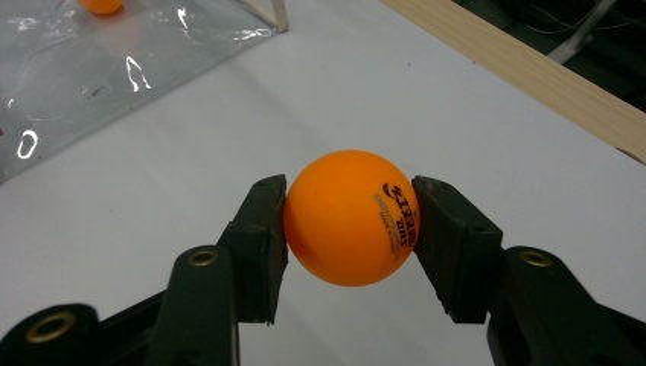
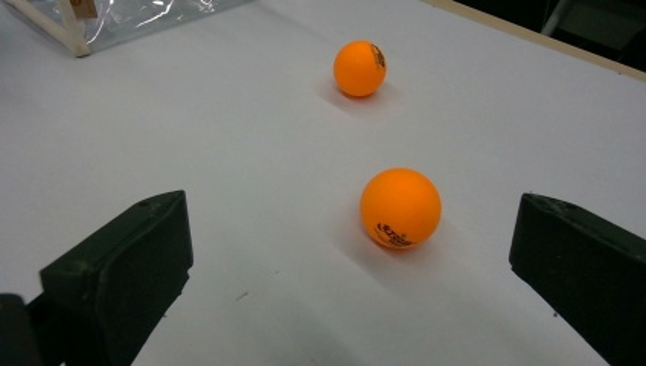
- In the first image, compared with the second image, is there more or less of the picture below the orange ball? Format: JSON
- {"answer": "less"}
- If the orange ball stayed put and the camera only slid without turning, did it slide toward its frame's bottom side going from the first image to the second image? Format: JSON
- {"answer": "yes"}
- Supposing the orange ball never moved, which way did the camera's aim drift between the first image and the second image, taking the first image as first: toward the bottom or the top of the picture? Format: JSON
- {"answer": "the bottom"}
